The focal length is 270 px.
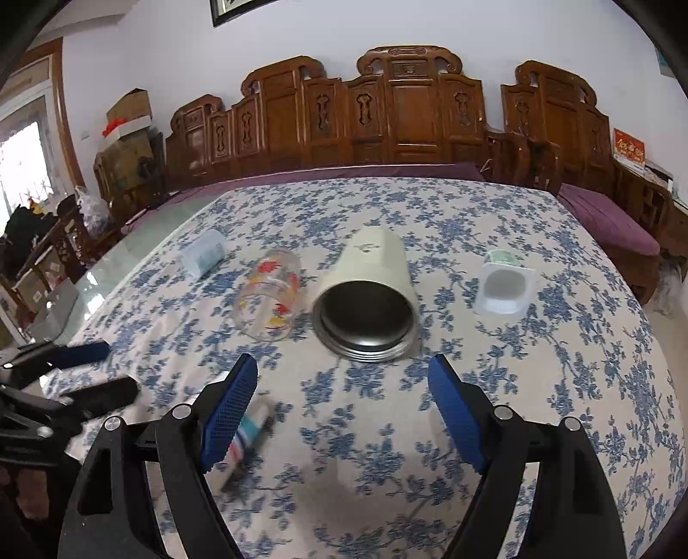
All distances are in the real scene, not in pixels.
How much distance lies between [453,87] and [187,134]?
1707 millimetres

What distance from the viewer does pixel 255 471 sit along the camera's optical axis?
16.8cm

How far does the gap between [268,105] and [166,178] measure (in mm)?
1069

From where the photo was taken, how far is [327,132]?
1199mm

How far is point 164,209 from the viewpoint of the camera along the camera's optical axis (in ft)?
2.829

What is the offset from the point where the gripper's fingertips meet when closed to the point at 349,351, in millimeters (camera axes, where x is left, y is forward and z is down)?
(-6, 114, 21)

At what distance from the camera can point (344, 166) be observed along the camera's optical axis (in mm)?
1233

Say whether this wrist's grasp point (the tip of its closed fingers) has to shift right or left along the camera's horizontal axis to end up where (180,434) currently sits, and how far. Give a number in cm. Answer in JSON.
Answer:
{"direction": "left", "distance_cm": 4.8}

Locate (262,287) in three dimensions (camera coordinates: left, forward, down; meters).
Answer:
(0.079, 0.252, -0.003)

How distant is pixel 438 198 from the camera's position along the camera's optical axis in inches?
20.19

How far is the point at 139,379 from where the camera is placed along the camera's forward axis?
24.3 centimetres

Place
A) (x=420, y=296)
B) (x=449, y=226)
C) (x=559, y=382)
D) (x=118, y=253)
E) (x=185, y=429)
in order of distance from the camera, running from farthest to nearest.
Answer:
(x=118, y=253) → (x=449, y=226) → (x=420, y=296) → (x=559, y=382) → (x=185, y=429)

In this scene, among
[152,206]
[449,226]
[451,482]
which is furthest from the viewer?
[152,206]

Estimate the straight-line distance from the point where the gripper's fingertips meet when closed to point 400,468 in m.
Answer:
0.109

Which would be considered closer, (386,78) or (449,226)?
(449,226)

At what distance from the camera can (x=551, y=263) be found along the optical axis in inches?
12.16

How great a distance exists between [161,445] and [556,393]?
0.281 metres

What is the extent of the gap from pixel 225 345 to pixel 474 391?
0.267 metres

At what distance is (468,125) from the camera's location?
979mm

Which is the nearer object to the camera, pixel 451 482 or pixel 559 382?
pixel 451 482

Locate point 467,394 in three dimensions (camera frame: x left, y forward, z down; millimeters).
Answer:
(-44, 81, 37)

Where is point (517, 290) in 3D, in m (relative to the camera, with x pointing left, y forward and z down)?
(-0.184, 0.236, 0.000)

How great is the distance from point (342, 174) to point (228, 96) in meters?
1.027

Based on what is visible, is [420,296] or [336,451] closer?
[336,451]

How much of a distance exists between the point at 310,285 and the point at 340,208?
0.803ft

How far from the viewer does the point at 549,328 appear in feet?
0.747

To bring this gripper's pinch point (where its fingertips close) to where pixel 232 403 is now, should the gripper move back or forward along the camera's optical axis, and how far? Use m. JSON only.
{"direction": "back", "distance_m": 0.044}
